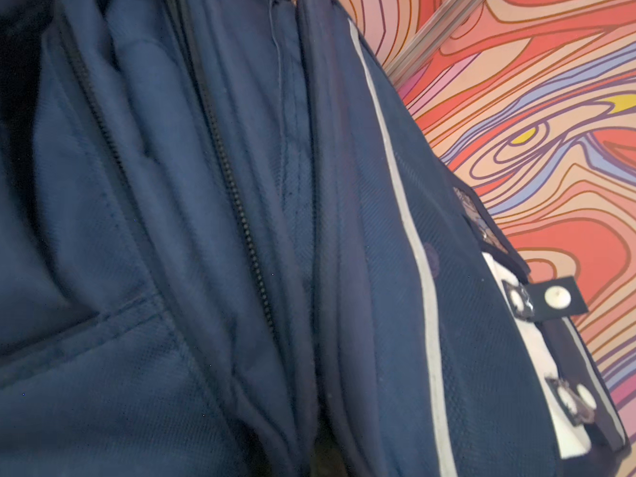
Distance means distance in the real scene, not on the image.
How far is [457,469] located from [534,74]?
551 mm

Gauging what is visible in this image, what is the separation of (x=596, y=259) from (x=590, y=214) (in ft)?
0.172

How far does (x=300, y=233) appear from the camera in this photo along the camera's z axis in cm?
9.2

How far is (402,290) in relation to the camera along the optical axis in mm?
100

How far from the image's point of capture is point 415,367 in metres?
0.093

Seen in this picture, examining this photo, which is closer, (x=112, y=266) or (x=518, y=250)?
(x=112, y=266)

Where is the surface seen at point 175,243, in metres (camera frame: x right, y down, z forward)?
(-0.035, 0.001, 0.077)

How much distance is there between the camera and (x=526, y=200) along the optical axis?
458mm

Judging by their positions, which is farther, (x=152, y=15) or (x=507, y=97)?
(x=507, y=97)

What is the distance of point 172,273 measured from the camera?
0.251ft

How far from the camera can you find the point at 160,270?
76 millimetres

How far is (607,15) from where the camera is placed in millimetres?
432

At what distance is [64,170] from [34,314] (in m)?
0.033

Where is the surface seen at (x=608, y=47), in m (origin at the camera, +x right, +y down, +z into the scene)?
(0.368, -0.226, 0.429)

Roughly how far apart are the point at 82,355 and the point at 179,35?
87 millimetres

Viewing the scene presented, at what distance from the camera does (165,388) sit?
7.6cm

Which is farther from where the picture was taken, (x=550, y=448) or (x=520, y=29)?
(x=520, y=29)

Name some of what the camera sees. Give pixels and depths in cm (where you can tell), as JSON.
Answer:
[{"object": "swirl-patterned wall", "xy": [629, 157], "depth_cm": 40.1}, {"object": "backpack", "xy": [166, 267], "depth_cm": 7.6}, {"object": "dark zip", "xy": [240, 216]}, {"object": "metal rail", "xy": [444, 23], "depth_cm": 53.9}]
